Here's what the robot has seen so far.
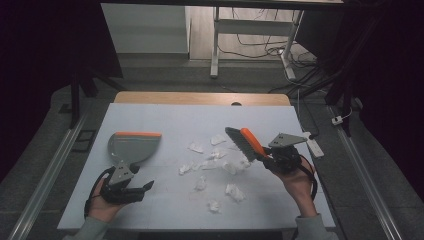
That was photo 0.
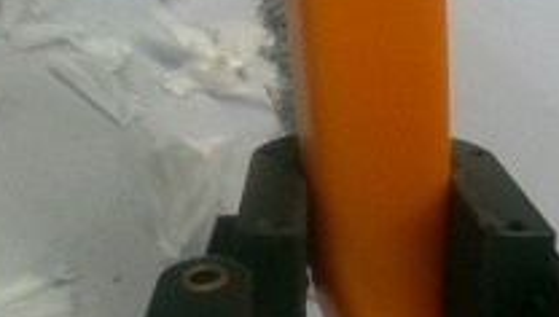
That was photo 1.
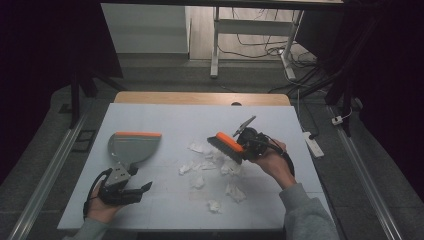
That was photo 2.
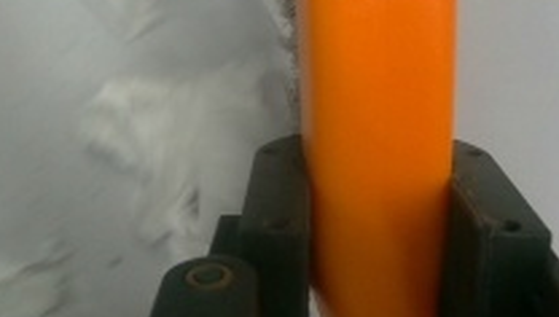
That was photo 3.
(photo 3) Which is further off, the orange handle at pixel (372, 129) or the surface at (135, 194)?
The surface at (135, 194)

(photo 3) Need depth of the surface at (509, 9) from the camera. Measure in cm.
18.4 cm

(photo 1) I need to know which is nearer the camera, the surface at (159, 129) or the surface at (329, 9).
The surface at (329, 9)

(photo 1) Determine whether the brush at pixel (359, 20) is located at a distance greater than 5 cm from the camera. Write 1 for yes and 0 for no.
1

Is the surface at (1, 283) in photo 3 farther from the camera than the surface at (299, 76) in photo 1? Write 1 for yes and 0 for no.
1

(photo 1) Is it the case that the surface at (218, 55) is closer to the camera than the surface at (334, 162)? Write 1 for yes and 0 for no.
0

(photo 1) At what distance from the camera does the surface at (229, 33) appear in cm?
27.8 cm

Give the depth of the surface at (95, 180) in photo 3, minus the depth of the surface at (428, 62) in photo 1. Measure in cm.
9.2 cm

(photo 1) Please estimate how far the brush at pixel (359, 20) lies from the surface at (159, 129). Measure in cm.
17.9 cm

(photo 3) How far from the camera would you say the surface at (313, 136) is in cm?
9.0 cm

